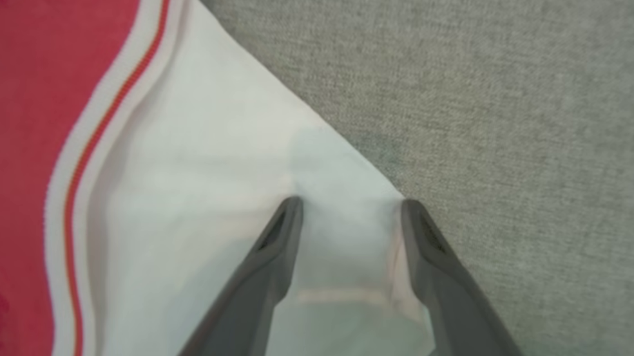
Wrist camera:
the point at x=338, y=229 depth (metres) = 0.10
lens-to-point at x=622, y=349 distance (metres) = 0.09
depth at the point at x=528, y=206 (metres) = 0.09
depth of the point at x=20, y=327 (metres) = 0.11
the point at x=310, y=127 distance to camera (metres) = 0.09
